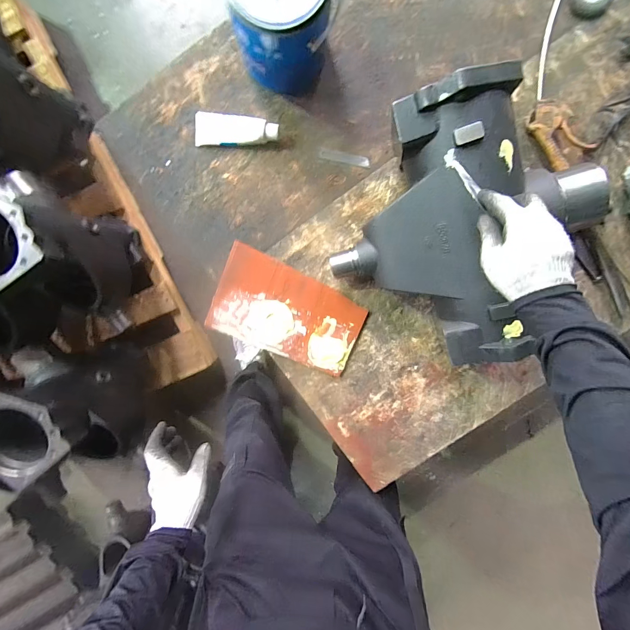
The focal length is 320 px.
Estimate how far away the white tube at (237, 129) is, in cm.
57.6
